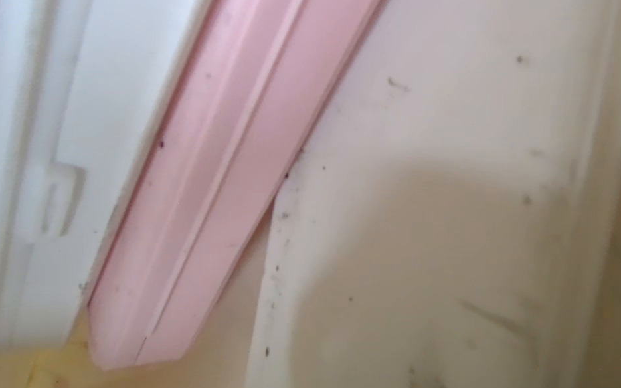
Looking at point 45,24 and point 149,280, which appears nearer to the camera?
point 45,24

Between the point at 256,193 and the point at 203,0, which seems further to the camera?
the point at 256,193

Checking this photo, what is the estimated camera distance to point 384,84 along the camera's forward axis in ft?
0.360

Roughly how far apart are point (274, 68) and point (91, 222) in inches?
2.51

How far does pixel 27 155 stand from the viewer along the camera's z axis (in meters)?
0.111

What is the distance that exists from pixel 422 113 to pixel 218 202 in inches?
2.29

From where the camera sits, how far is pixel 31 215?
12.5 centimetres

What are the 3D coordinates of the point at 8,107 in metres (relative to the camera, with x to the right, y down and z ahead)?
(-0.056, -0.016, 0.103)

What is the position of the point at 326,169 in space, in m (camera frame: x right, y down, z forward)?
(0.006, -0.006, 0.126)

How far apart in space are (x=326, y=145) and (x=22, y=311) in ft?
0.319

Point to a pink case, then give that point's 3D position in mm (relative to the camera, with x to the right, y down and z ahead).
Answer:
[281,52], at (-5, -28, 99)

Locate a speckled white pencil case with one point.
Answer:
(442,224)

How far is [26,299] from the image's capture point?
5.82 inches

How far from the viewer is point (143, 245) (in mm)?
135

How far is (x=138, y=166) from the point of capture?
0.393 ft

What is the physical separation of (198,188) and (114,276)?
0.043 meters

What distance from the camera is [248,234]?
13.8 cm

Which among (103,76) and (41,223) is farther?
(41,223)

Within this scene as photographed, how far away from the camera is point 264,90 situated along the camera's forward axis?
0.342 ft
